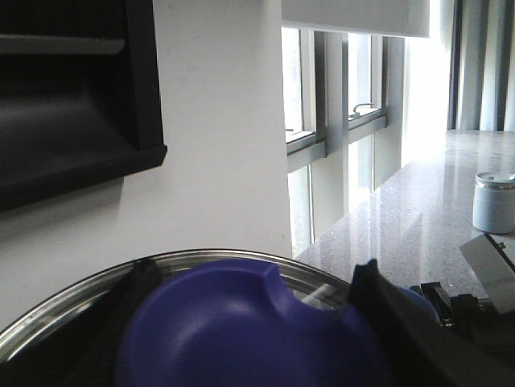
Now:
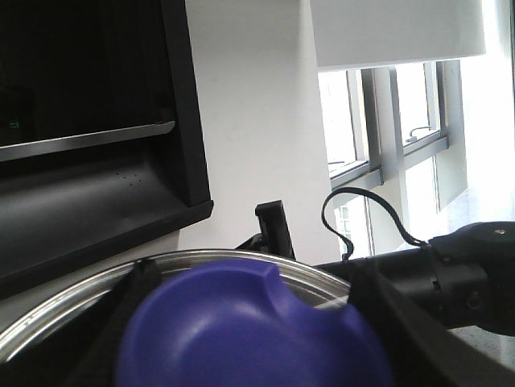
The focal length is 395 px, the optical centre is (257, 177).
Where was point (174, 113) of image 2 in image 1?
[124, 29]
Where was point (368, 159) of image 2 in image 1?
[314, 130]
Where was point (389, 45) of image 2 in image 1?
[347, 11]
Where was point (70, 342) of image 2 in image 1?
on the gripper
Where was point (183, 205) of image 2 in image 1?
[131, 147]
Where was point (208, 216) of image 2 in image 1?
[160, 164]
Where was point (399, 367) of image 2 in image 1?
on the gripper
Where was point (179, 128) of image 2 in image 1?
[129, 51]
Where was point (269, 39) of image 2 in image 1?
out of view
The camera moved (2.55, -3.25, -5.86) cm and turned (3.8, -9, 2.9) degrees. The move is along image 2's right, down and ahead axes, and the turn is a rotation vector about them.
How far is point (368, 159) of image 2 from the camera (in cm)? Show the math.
In image 1: (314, 130)
Lens distortion: small
Corrected for the turn = (314, 130) rotated by (-3.8, 9, -2.9) degrees = (377, 151)
Disparity in x = 377 - 368 = 9 px, too small to triangulate
Estimated depth ≈ 174.8 cm
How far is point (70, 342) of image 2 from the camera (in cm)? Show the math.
In image 1: it moves with the camera, so can't triangulate
Estimated depth ≈ 7.0 cm
